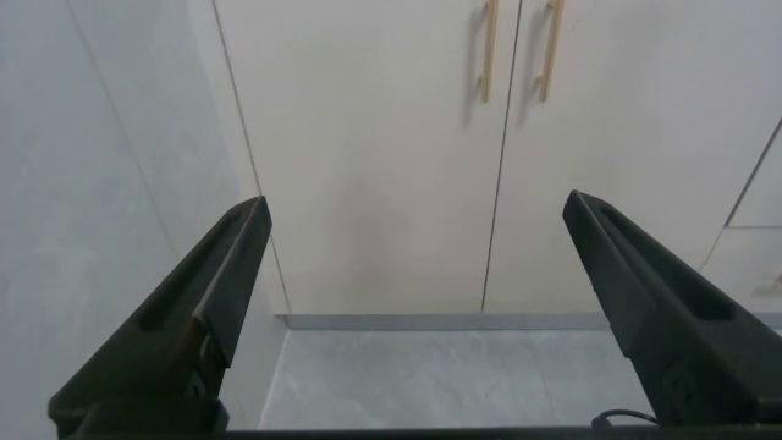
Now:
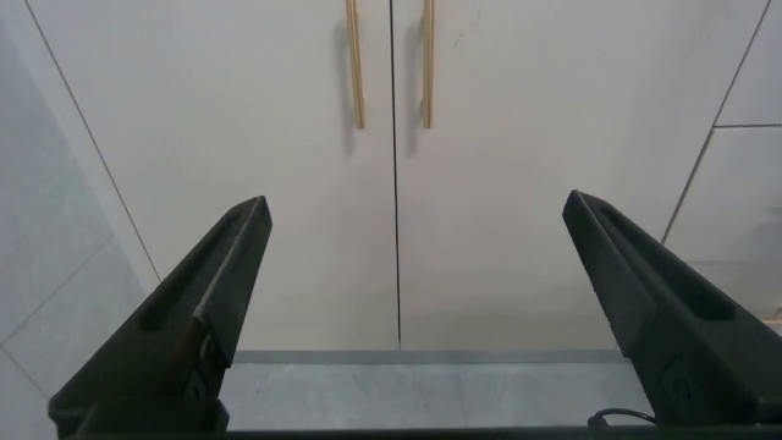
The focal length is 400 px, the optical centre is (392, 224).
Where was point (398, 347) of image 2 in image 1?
[481, 311]
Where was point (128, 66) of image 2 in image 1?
[287, 45]
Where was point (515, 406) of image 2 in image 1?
[584, 366]
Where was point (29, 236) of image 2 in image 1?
[195, 193]
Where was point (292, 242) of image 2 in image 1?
[401, 208]
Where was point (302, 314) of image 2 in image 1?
[397, 278]
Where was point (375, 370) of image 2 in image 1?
[452, 336]
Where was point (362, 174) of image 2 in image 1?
[474, 144]
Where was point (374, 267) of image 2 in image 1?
[471, 232]
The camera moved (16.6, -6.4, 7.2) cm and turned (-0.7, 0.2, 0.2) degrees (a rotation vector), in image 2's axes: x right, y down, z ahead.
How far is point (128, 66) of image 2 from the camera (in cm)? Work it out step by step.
Same point in image 1: (287, 45)
Lens distortion: small
Corrected for the turn = (287, 45) rotated by (0.7, -0.2, -0.2) degrees = (284, 39)
Shift in x = 284 − 128 = 156 px
Pixels from centre = 284 − 392 = -108 px
Depth = (focal length × move right − pixels from centre × move ahead) ÷ shift = (400 × 16.6 − (-108) × 7.2) ÷ 156 = (6640 − (-777.6)) ÷ 156 = 7417.6 ÷ 156 = 47.5 cm
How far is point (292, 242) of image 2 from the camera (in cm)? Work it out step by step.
Same point in image 1: (401, 208)
Lens distortion: small
Corrected for the turn = (401, 208) rotated by (0.7, -0.2, -0.2) degrees = (400, 203)
Shift in x = 400 − 292 = 108 px
Pixels from centre = 400 − 392 = 8 px
Depth = (focal length × move right − pixels from centre × move ahead) ÷ shift = (400 × 16.6 − 8 × 7.2) ÷ 108 = (6640 − 57.6) ÷ 108 = 6582.4 ÷ 108 = 60.9 cm
